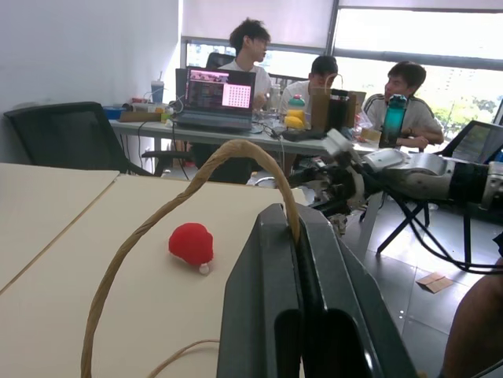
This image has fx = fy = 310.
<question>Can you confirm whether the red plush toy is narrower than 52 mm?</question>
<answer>No</answer>
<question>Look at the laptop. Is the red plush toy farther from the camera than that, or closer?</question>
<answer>closer</answer>
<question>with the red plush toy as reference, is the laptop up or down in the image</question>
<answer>up</answer>
